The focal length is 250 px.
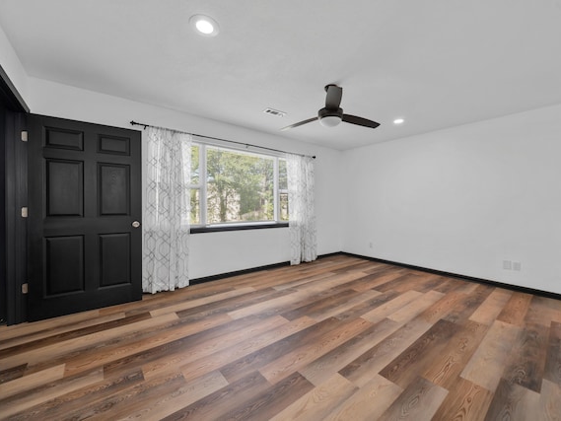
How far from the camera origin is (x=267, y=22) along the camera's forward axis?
6.08 feet

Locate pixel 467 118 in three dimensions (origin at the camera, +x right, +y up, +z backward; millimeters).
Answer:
(2800, 1366, -3651)

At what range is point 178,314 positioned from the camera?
2.83m

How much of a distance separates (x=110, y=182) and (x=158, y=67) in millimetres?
1473

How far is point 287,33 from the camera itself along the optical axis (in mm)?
1961

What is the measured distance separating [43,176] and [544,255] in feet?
19.9

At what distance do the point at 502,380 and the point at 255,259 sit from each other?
3.49 meters

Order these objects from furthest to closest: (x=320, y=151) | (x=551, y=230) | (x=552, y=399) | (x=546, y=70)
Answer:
(x=320, y=151) → (x=551, y=230) → (x=546, y=70) → (x=552, y=399)

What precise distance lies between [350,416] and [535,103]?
13.6 ft

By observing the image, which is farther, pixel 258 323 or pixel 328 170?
pixel 328 170

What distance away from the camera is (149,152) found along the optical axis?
11.5 feet

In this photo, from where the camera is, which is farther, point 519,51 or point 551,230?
point 551,230

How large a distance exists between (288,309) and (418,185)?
3.32 meters

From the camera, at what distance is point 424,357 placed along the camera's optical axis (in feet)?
6.38

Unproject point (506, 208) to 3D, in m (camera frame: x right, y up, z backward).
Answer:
(3.26, 0.03, -3.50)

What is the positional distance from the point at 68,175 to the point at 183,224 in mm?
1379

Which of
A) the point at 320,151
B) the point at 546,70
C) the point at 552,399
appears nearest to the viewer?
the point at 552,399

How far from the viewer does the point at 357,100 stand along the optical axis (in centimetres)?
312

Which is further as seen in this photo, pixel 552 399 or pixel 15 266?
pixel 15 266

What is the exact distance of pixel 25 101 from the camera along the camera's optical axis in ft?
8.96

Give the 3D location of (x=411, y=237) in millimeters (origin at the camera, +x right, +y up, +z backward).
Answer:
(2469, -500, -4639)

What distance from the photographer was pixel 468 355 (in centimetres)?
195

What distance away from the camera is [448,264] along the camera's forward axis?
4.13 metres
